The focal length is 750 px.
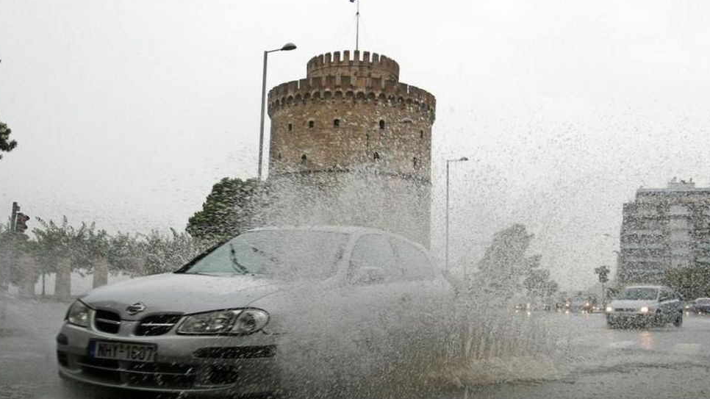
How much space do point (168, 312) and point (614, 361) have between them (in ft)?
20.8

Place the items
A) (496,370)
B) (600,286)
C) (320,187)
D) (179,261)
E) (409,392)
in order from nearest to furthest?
1. (409,392)
2. (496,370)
3. (179,261)
4. (320,187)
5. (600,286)

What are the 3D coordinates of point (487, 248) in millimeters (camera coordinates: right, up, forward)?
(1677, -621, 9421)

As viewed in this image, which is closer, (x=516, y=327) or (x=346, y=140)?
(x=516, y=327)

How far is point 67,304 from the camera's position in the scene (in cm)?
1709

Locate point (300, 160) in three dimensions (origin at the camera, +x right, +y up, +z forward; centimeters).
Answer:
(-370, 268, 5128)

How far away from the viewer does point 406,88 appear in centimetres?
5081

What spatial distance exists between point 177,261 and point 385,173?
31.4 meters

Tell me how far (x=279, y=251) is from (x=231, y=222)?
16.0 meters

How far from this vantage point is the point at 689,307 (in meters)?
55.2

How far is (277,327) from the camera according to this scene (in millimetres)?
4742

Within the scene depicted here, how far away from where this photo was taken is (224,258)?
6.15m

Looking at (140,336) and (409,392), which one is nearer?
(140,336)

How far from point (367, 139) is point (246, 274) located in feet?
155

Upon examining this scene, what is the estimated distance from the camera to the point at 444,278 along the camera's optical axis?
7.48m

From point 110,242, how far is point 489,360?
17980 mm

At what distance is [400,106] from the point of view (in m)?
50.9

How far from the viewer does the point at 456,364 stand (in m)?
7.06

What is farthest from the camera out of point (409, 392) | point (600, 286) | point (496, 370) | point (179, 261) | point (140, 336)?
point (600, 286)

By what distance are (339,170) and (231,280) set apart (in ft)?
146

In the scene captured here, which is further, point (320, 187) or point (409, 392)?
point (320, 187)

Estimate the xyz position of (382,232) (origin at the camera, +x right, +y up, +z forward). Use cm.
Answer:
(25, -30, 672)

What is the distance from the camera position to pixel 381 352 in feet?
18.9
